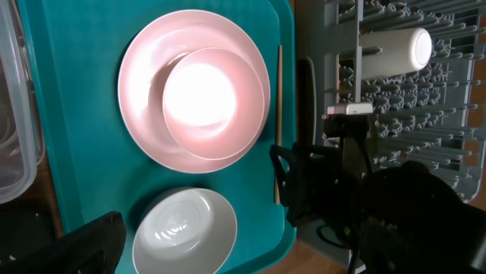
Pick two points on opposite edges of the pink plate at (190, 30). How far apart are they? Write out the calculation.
Real span ≈ 18.0 cm
Edges: (118, 91), (269, 91)
Span in pixels = 269 - 118 = 151 px
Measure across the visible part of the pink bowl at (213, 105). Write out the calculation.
Real span ≈ 12.0 cm
Edges: (213, 48), (213, 159)
Span in pixels = 159 - 48 = 111 px
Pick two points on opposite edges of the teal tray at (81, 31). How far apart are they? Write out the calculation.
Real span ≈ 30.4 cm
Edges: (45, 136), (295, 136)
Span in pixels = 295 - 45 = 250 px
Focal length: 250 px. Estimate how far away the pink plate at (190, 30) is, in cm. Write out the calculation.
Distance from the camera = focal length * real span / span in pixels = 250 * 18.0 / 151 = 29.8 cm
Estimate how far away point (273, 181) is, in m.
0.386
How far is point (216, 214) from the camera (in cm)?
32.2
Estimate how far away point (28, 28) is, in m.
0.208
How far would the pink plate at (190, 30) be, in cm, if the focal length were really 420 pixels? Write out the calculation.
Distance from the camera = focal length * real span / span in pixels = 420 * 18.0 / 151 = 50.1 cm
